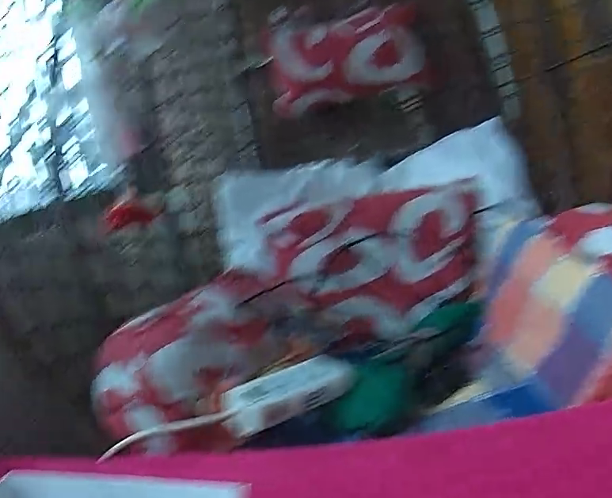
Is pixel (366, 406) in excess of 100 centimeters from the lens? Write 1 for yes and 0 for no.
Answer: 0
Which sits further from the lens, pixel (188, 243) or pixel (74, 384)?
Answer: Looks like pixel (188, 243).
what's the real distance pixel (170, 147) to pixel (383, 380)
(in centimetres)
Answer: That's roughly 62.4 centimeters.
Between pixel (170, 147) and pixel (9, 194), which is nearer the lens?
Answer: It looks like pixel (9, 194) is nearer.
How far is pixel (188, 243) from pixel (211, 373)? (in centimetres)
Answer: Roughly 41.3 centimeters.
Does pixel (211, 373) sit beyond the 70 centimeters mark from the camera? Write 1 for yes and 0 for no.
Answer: 0
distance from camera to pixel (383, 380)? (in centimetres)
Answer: It's about 50.2 centimeters away.
